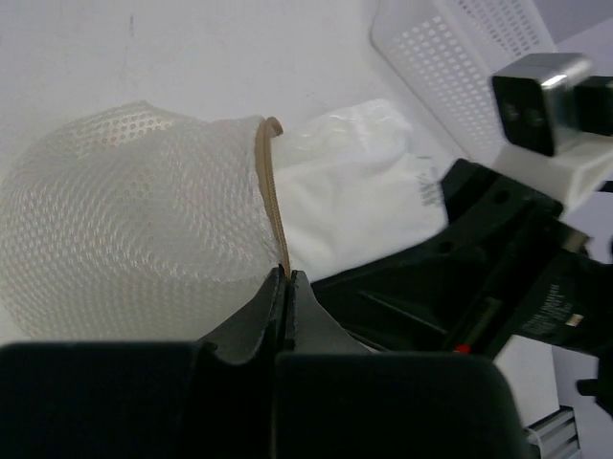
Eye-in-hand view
<question>How far away does the surface at (x=532, y=337) sit from the point where this was shot?</question>
<answer>0.197 m or so.</answer>
<question>For this image, determine the depth of the surface at (x=57, y=397).</question>
<answer>Close to 0.031 m.</answer>
<question>Depth of the surface at (x=418, y=216) from the viewer?</question>
<answer>I'd estimate 0.173 m.</answer>
